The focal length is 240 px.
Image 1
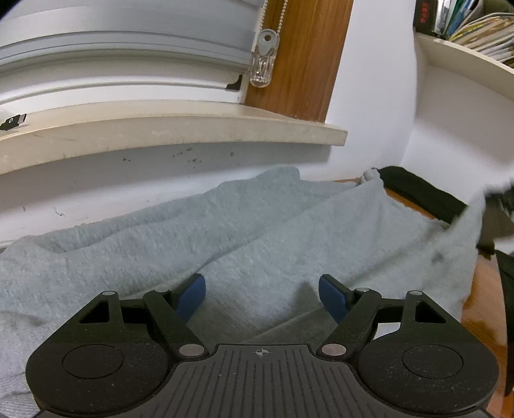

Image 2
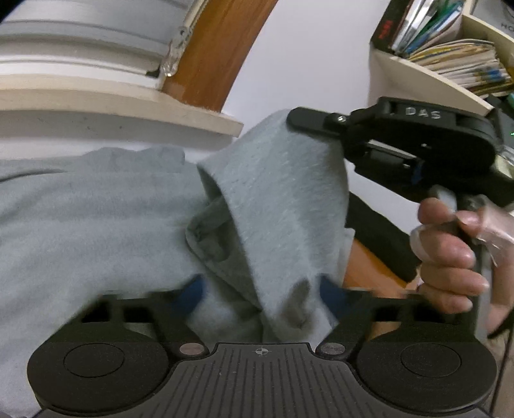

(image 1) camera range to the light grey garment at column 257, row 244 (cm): 21.1
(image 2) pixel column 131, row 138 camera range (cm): 30.4
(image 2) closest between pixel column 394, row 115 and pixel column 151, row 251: pixel column 394, row 115
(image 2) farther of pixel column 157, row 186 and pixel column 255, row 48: pixel column 255, row 48
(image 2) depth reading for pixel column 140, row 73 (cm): 31.9
